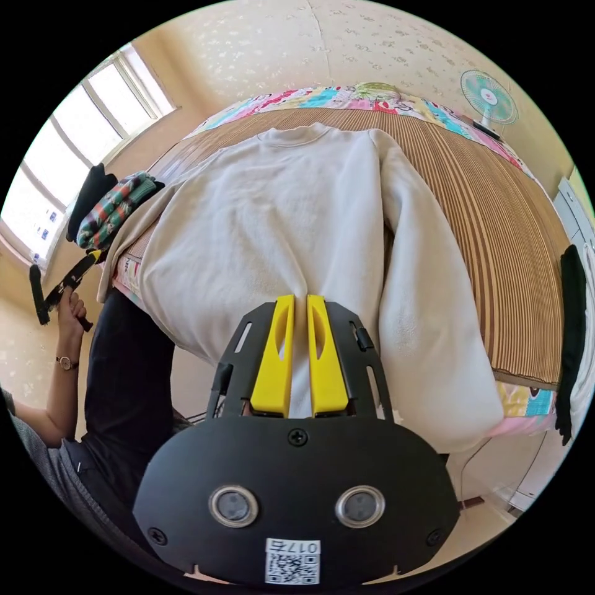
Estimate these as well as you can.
<question>Where along the depth axis is pixel column 428, row 178, counting from the camera?
A. 0.065 meters
B. 0.149 meters
C. 0.226 meters
D. 0.098 meters</question>
<answer>C</answer>
